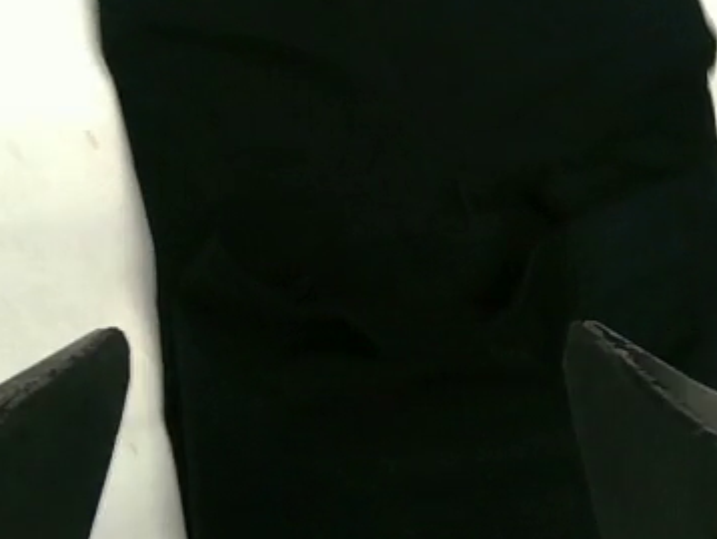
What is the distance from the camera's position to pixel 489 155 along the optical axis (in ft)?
0.982

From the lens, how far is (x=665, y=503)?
91mm

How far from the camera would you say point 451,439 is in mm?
278

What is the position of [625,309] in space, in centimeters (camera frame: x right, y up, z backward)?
(10.7, -1.6, -31.1)

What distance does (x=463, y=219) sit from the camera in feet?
0.958

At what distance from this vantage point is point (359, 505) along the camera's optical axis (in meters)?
0.264

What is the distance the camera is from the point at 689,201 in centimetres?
33.3

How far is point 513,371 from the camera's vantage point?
11.42 inches

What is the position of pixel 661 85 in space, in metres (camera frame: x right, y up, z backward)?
(0.135, 0.082, -0.335)

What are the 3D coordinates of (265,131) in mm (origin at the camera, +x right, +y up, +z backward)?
(-33, 49, -273)

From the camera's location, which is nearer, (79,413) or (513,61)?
(79,413)

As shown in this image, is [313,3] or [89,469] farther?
[313,3]

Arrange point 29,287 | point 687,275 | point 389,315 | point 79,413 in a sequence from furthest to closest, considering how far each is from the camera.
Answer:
1. point 687,275
2. point 389,315
3. point 29,287
4. point 79,413

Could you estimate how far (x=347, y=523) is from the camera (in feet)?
0.861

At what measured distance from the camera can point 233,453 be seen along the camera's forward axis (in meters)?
0.254

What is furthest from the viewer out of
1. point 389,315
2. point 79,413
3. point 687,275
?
point 687,275

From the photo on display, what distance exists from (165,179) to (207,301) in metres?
0.043

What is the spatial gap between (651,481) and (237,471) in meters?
0.177

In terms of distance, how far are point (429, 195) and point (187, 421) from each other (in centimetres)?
11.6

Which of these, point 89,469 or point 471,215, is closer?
point 89,469

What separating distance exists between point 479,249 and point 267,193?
82 millimetres

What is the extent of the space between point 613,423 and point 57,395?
7.7 cm
